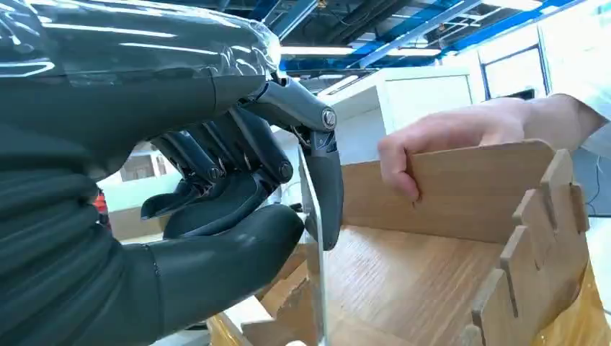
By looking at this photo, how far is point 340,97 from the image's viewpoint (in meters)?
0.478

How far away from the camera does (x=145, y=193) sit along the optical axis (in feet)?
4.581

